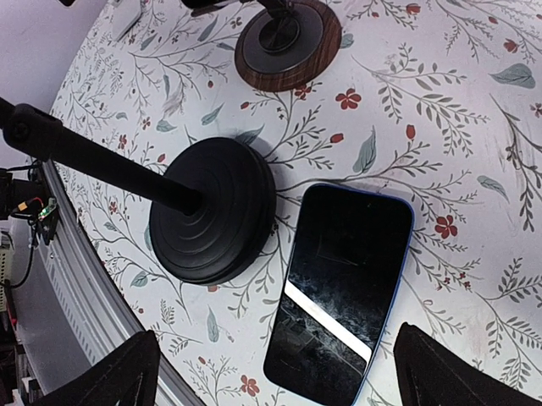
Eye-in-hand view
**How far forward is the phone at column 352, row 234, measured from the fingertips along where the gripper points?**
The phone at column 352, row 234: 80mm.

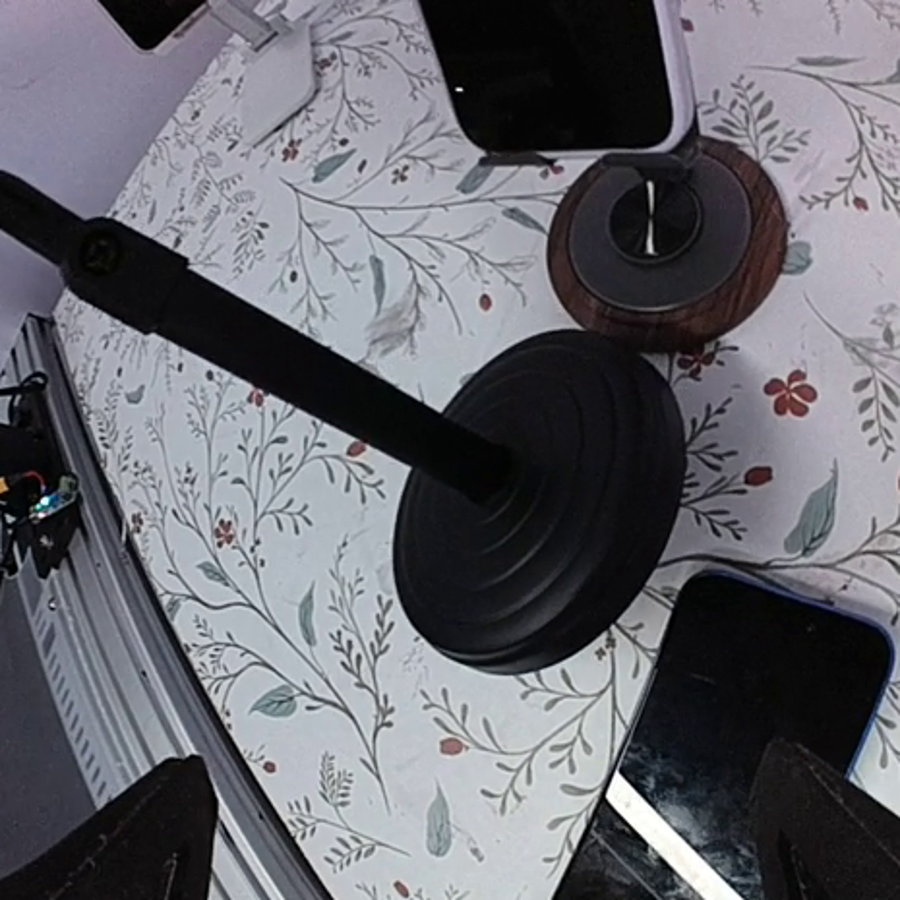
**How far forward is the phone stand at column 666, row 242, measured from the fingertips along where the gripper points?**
The phone stand at column 666, row 242: 168mm.

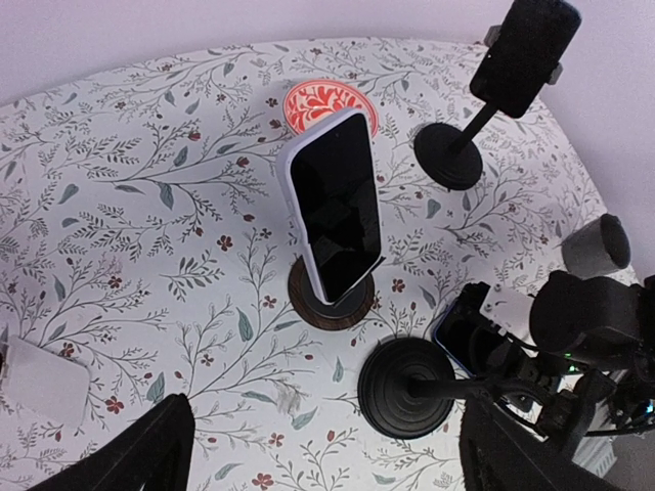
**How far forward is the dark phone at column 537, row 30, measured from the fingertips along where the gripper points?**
The dark phone at column 537, row 30: 261mm.

